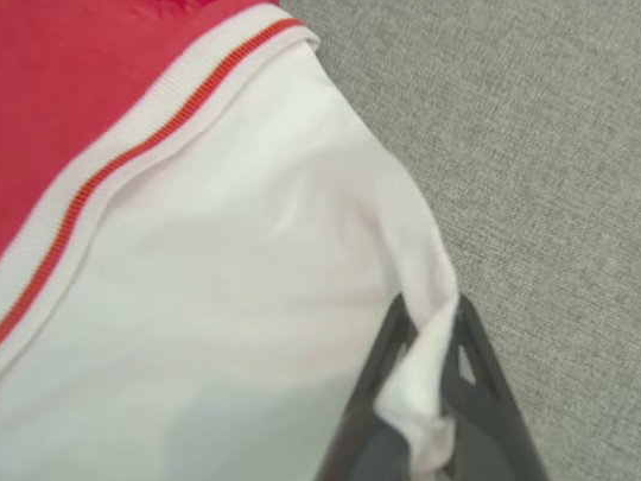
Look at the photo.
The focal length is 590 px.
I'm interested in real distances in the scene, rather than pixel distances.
[INFO] line length point (129, 203) to point (632, 21): 0.159m.
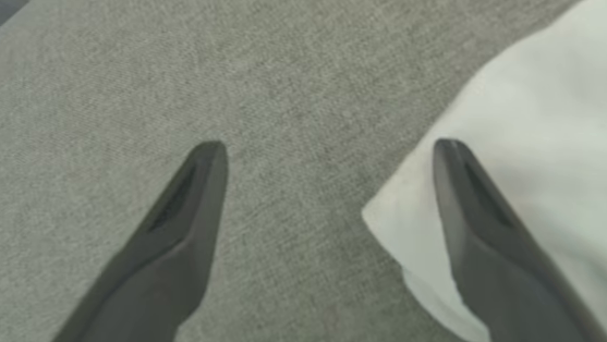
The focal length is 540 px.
[INFO] line length point (165, 240) to point (255, 240): 0.056m.
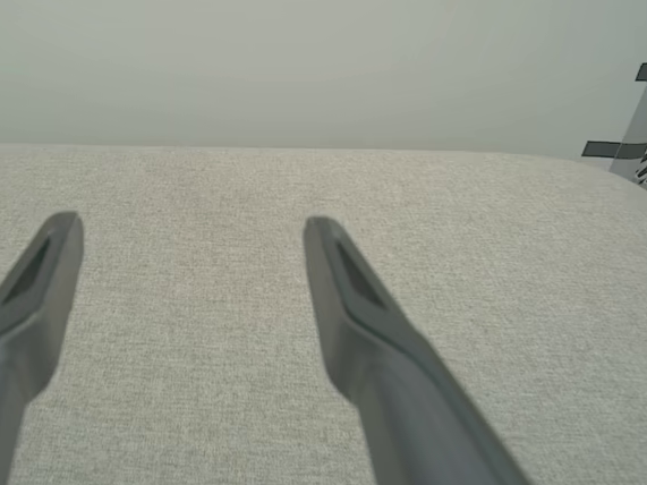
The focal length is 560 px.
[INFO] line length point (73, 124) to point (39, 49): 0.104m.
